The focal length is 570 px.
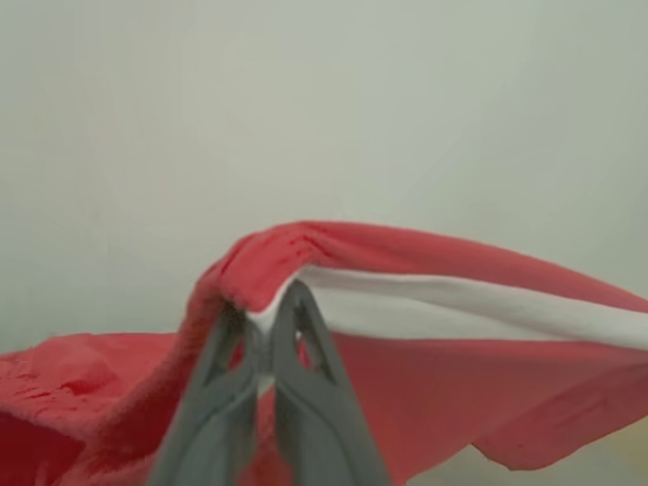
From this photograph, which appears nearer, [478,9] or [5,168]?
[5,168]

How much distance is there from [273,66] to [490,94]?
24.7 cm

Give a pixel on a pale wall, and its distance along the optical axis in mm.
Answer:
[92,12], 377 mm

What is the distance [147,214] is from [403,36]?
27.1 centimetres

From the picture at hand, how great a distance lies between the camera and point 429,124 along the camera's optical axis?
1.910 feet

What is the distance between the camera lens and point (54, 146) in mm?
403

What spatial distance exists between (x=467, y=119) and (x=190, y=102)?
295 millimetres

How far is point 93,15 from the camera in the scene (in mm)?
378

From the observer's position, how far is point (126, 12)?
38.8 centimetres

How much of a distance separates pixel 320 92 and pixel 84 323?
0.290m

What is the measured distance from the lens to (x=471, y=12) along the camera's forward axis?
0.537 meters

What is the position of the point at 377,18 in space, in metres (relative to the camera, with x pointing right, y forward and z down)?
(0.045, 0.495, -0.188)

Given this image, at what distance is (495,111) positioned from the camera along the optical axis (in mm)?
616

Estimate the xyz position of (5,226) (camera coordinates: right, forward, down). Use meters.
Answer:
(-0.242, 0.409, -0.014)

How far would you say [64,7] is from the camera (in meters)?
0.366

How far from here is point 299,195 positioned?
21.41 inches

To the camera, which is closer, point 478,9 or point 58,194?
point 58,194
